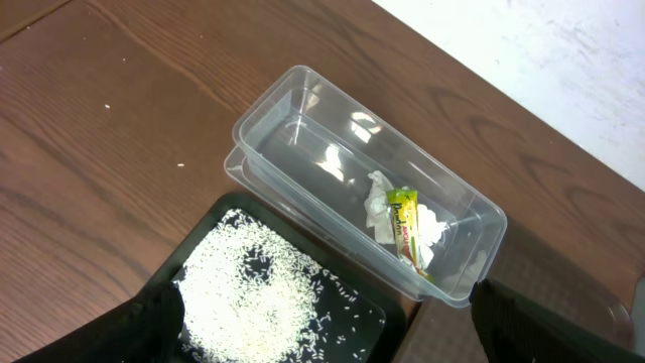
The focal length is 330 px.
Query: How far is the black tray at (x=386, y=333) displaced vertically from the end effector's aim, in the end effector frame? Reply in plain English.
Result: Estimate: 280 millimeters down.
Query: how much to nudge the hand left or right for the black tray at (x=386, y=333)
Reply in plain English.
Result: Close to 78 millimeters to the right.
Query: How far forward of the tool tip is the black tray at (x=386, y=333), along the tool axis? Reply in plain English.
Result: 215 millimeters more.
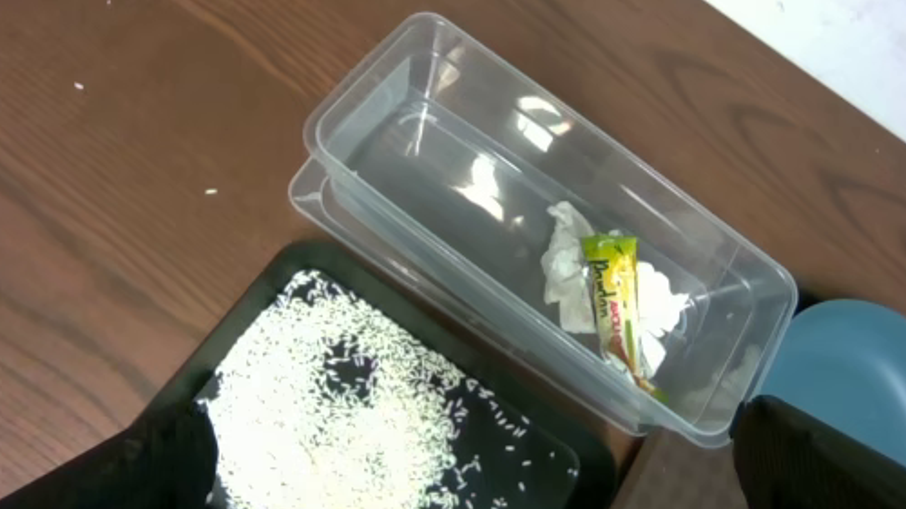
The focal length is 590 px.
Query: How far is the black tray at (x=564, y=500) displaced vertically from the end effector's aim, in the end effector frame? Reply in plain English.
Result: Estimate: 282 millimeters down.
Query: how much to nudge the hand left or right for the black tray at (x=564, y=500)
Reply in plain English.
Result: Close to 66 millimeters to the right.
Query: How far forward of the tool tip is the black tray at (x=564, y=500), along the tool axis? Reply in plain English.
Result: 211 millimeters more.
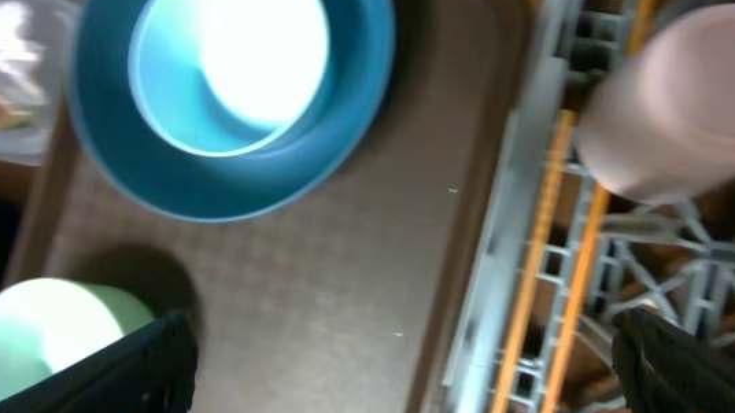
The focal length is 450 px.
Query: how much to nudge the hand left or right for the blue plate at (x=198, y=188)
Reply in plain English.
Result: Close to 126 millimeters to the left.
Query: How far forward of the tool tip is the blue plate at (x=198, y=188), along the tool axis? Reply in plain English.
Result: 177 millimeters more.
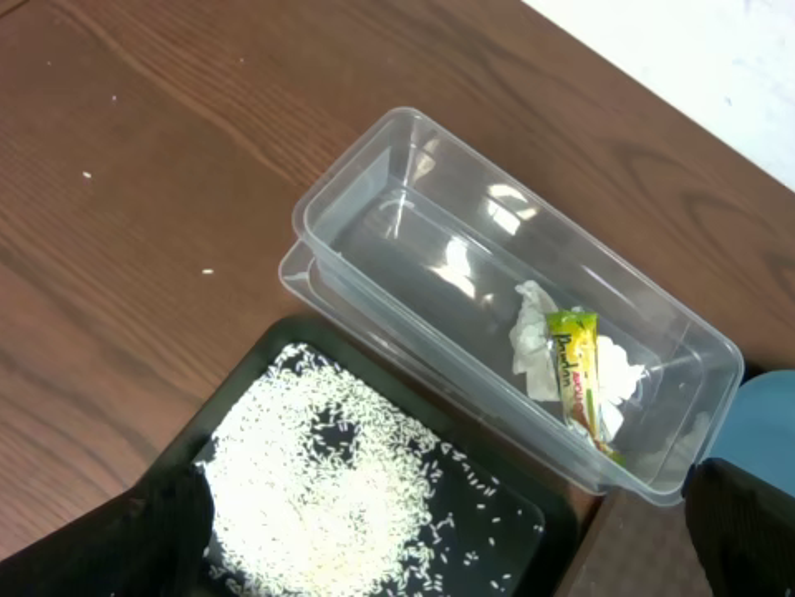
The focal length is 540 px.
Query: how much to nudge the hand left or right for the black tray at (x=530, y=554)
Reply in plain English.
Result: Close to 66 millimeters to the right.
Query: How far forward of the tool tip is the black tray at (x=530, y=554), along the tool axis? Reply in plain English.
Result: 211 millimeters more.
